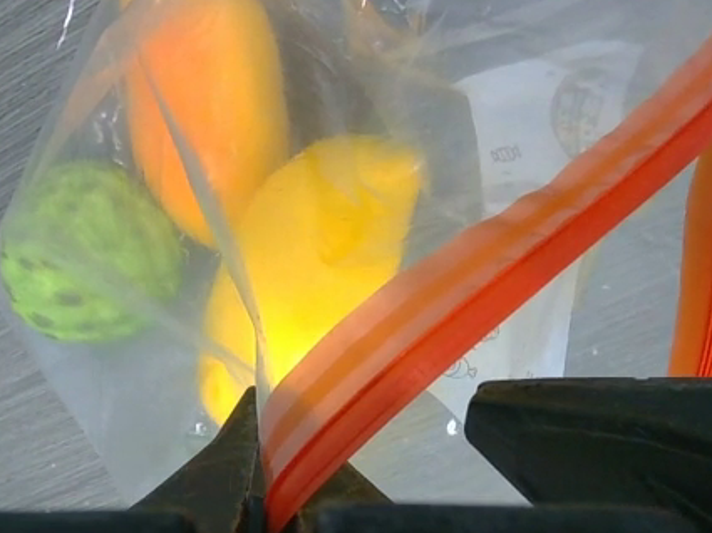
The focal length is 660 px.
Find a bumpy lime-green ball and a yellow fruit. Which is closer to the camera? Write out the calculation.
Bumpy lime-green ball: at (87, 222), depth ≈ 31.5 cm
Yellow fruit: at (206, 54), depth ≈ 28.5 cm
Comparison: 28.5 < 31.5
Answer: yellow fruit
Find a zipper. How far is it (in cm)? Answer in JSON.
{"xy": [468, 299], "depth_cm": 8.9}
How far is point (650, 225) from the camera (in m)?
0.298
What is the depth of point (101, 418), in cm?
35.9
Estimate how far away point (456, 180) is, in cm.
29.9
